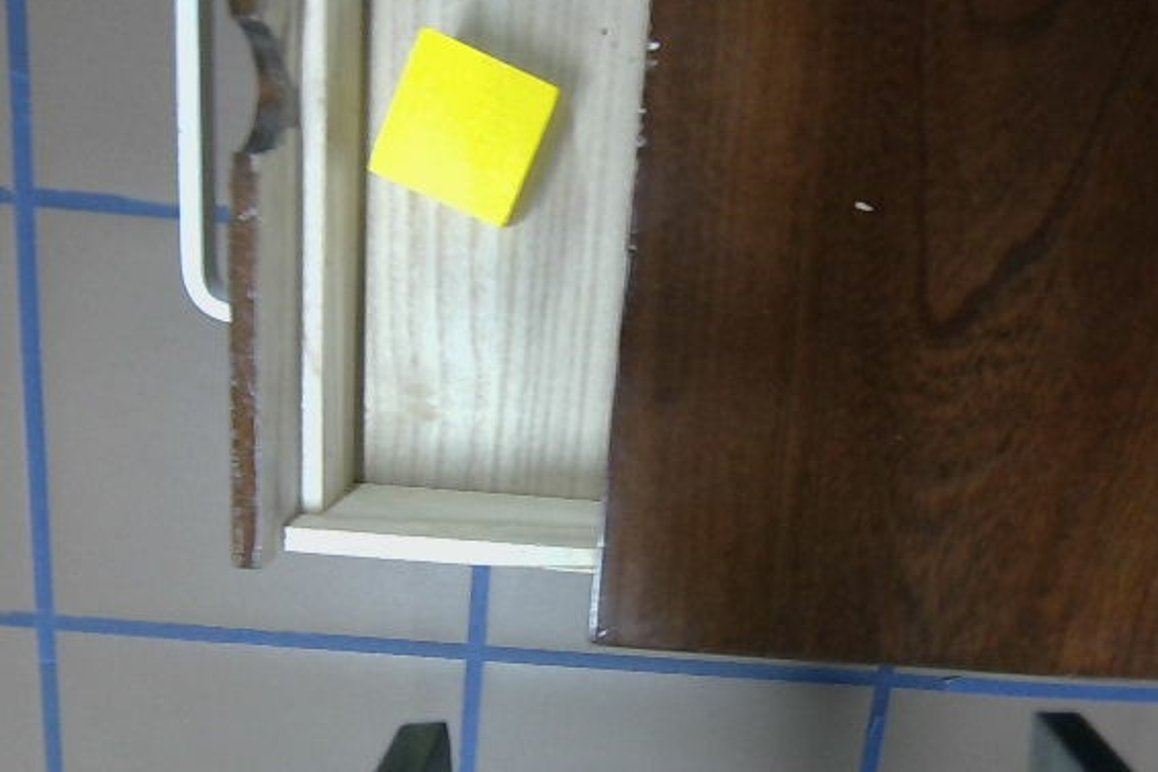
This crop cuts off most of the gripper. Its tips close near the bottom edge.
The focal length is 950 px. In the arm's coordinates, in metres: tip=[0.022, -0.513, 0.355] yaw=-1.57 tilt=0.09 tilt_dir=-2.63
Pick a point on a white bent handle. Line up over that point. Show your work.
White bent handle: pixel (197, 199)
Where the gripper would land: (681, 491)
Error right in the image ≈ -0.166 m
Error up in the image ≈ 0.096 m
Image right, in the arm's axes = (cos(yaw), sin(yaw)) = (cos(-1.57), sin(-1.57)) = (0.001, -1.000)
Image up, in the arm's axes = (-sin(yaw), cos(yaw)) = (1.000, 0.001)
Move = error right × image right + error up × image up = -0.166 × (0.001, -1.000) + 0.096 × (1.000, 0.001) = (0.096, 0.166) m
New position = tip + move = (0.022, -0.513) + (0.096, 0.166) = (0.118, -0.347) m
Length of the move = √(0.096² + 0.166²) = 0.192 m
Lined up before moving (within 0.02 m)? 0.192 ≥ 0.02, so no
